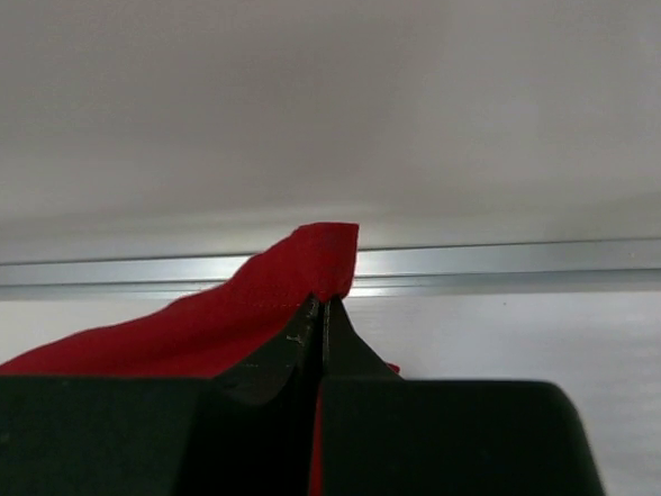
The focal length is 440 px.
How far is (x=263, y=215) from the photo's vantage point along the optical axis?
0.34 metres

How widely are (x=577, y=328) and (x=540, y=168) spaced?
10.6 cm

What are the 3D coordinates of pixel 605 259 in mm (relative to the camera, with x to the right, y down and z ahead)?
(187, 8, 293)

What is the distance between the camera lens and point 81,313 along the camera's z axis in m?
0.39

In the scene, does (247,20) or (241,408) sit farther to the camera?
(247,20)

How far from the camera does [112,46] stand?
0.24m

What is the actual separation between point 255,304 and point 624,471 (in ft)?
0.78

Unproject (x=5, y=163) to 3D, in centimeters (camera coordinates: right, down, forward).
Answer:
(-24.2, -6.3, 33.1)

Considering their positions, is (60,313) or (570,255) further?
(60,313)

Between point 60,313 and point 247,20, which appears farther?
point 60,313

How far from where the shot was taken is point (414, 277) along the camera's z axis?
32.1 centimetres

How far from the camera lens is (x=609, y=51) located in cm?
21.0

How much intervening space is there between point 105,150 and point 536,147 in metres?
0.28

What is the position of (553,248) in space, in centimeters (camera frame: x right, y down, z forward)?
(15.6, 0.0, 30.3)

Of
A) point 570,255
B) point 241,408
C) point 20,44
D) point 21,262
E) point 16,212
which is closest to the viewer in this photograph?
point 241,408

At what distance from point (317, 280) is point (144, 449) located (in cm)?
11.3

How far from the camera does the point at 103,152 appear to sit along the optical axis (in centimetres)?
30.7

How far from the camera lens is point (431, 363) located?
295 millimetres

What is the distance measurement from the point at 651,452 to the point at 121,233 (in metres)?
0.40

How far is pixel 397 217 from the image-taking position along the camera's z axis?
1.050 feet

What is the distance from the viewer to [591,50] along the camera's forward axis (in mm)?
211

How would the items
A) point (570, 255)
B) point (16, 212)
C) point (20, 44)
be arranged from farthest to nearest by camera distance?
point (16, 212) > point (570, 255) > point (20, 44)

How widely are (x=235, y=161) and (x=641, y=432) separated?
0.985 ft
